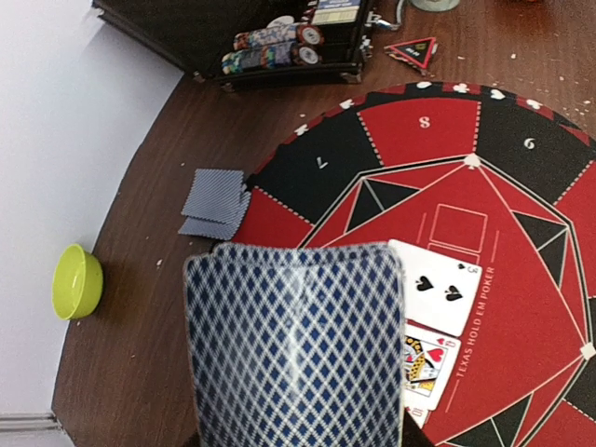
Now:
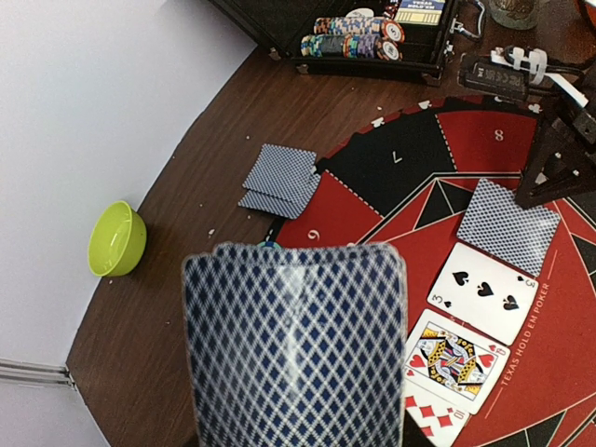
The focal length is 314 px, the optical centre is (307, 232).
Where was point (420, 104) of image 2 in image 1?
[342, 105]
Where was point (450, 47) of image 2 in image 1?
[367, 42]
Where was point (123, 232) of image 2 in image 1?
[81, 274]
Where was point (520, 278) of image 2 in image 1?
[461, 266]
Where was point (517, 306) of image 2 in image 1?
[461, 296]
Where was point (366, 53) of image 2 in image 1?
[284, 62]
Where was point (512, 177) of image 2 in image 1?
[442, 163]
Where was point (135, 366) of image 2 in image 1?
[112, 402]
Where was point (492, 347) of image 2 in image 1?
[440, 341]
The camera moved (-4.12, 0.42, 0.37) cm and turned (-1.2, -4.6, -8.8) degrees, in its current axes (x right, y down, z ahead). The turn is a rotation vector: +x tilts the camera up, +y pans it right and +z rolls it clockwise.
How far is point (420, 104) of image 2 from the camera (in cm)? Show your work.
Match in image 1: (342, 105)
Lens distortion: too large to triangulate
Depth by eye: about 32.2 cm
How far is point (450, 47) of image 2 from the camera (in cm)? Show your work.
Match in image 1: (367, 42)
Lens distortion: too large to triangulate
Depth by eye: about 30.3 cm
